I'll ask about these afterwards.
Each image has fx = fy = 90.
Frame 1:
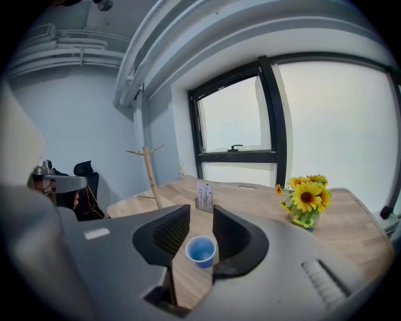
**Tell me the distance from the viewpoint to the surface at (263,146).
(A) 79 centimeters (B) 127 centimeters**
A

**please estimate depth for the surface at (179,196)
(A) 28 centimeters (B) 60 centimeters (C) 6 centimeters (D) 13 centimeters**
B

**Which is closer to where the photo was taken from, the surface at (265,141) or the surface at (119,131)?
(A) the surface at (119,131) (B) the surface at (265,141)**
B

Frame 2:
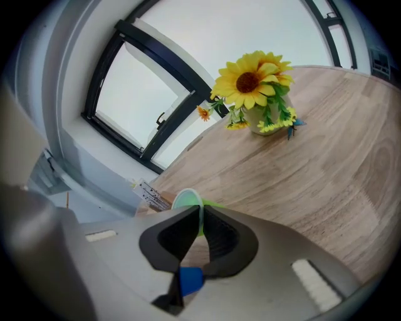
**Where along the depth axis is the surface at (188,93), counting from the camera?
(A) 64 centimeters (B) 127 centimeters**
A

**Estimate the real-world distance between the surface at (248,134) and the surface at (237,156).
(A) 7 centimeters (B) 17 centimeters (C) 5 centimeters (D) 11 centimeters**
A

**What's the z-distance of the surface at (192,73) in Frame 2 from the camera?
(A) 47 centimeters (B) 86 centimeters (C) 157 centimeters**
A

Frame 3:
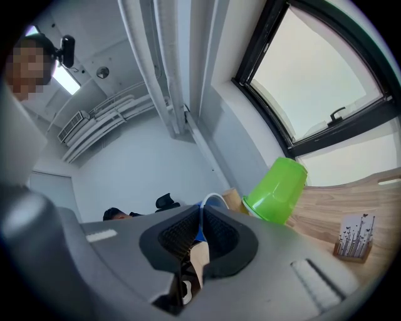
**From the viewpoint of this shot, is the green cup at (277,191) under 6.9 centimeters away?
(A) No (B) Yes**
A

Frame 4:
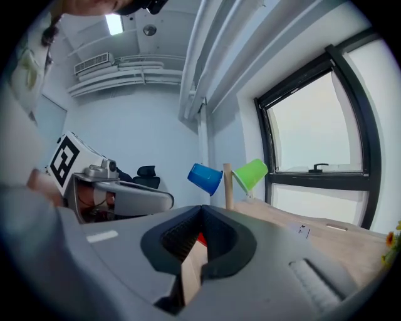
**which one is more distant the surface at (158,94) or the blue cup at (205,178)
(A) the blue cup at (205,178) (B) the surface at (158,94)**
B

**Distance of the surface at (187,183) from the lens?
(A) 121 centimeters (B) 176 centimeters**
B

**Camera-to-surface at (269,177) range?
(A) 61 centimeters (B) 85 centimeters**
B

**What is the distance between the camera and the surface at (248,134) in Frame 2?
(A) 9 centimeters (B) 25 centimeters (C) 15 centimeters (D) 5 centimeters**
B

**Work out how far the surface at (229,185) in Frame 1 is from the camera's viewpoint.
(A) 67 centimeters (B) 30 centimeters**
A

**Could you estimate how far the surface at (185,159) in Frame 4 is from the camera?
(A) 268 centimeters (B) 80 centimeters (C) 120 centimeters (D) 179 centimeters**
D

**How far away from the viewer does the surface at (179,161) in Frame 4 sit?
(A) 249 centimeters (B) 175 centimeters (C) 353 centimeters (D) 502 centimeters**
B

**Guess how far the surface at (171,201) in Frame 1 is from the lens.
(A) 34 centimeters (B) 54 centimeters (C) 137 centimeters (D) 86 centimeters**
B

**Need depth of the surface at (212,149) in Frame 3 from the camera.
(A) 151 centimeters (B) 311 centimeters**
A

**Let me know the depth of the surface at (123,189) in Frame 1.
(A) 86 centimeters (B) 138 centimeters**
B

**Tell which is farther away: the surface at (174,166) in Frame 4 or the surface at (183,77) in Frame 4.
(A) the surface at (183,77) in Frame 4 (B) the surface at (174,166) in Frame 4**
B

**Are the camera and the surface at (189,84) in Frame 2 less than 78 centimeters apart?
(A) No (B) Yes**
B

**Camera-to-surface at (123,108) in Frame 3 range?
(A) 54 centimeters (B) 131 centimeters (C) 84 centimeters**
B

